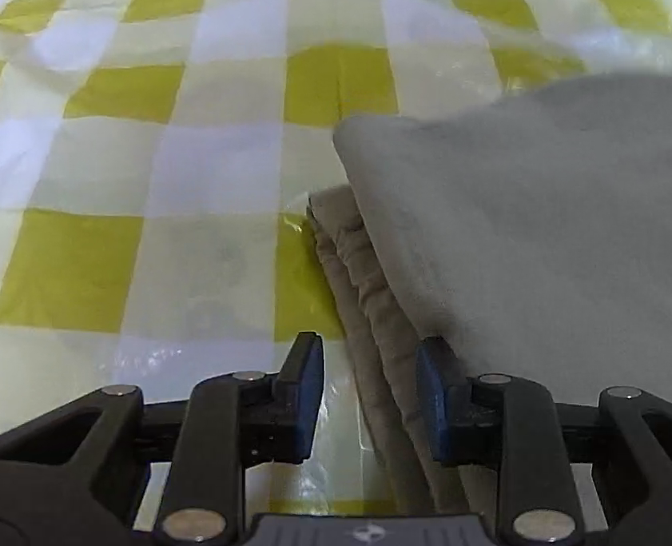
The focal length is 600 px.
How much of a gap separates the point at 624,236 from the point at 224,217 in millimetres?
155

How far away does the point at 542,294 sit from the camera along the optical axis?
18.4 cm

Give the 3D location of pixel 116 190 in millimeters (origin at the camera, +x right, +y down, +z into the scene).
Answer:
(-94, -33, 240)

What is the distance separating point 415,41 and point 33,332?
9.16 inches

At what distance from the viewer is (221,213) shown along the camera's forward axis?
9.26 inches

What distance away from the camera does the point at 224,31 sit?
1.029 ft

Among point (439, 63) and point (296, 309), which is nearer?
point (296, 309)

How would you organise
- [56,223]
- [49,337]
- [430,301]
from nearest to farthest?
1. [430,301]
2. [49,337]
3. [56,223]

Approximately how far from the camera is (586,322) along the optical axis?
0.588 ft

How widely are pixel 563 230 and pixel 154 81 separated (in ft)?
0.701

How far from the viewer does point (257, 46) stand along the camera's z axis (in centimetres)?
30.3

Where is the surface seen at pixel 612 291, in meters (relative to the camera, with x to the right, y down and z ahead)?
(0.094, 0.008, 0.187)

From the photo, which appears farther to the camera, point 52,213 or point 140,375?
point 52,213

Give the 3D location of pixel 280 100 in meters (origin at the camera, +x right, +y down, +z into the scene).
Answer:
(-0.027, -0.082, 0.276)

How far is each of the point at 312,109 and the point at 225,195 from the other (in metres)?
0.064

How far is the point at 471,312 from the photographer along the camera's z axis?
0.574 ft

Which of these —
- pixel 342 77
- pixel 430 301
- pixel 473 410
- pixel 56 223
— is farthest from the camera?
pixel 342 77

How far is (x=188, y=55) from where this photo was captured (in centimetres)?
30.2

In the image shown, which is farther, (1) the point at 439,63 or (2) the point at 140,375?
(1) the point at 439,63

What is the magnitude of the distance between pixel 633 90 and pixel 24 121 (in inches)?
11.99

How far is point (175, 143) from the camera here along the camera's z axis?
25.8 cm

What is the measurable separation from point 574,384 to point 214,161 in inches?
6.77

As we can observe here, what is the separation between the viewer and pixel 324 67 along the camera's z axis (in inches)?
11.38
